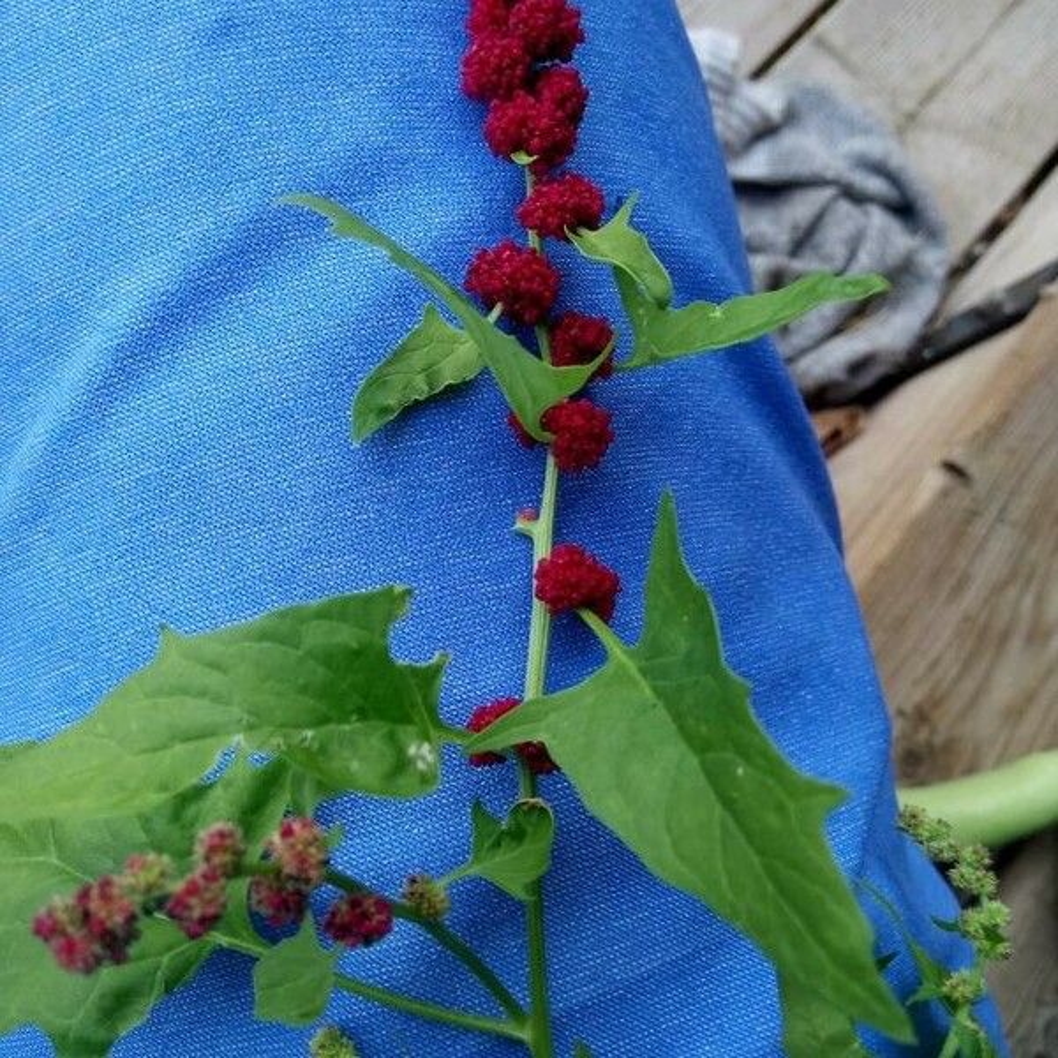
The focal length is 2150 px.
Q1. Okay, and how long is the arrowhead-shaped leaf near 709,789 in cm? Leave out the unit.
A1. 6.4

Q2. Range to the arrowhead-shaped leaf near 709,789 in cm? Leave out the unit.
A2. 27.1

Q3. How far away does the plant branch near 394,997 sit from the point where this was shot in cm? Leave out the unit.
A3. 30.9

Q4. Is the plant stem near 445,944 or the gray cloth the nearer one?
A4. plant stem

